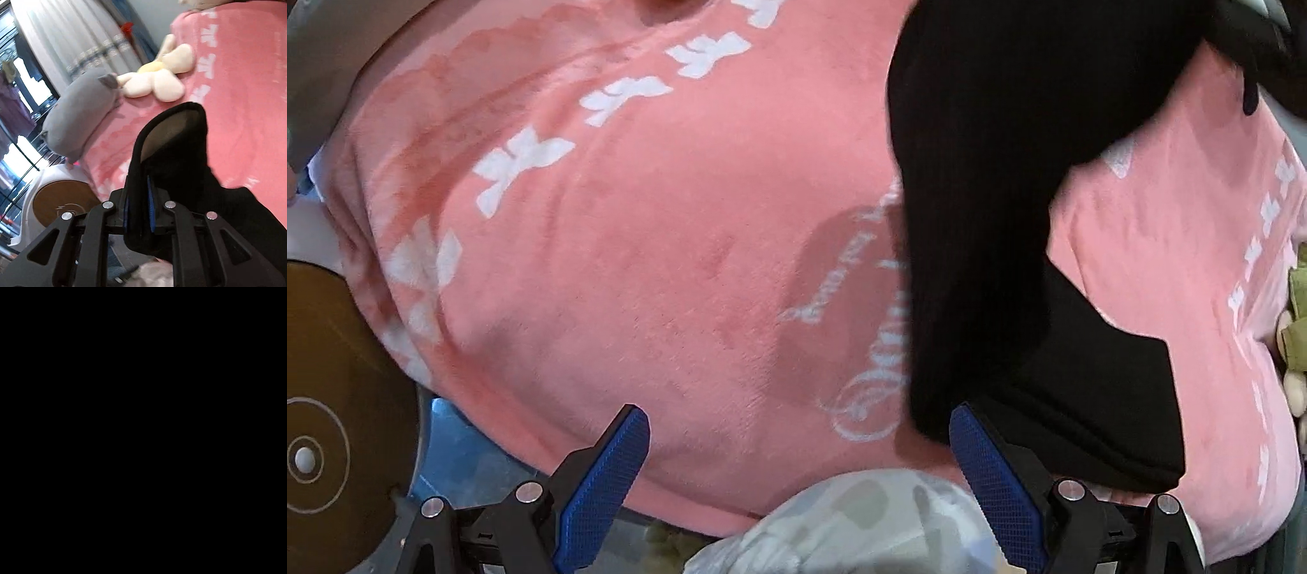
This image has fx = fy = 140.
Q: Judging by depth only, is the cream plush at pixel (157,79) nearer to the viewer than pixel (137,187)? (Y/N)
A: N
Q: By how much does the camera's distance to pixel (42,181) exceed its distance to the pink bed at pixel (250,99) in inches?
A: 5.2
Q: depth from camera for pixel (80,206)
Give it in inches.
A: 24.4
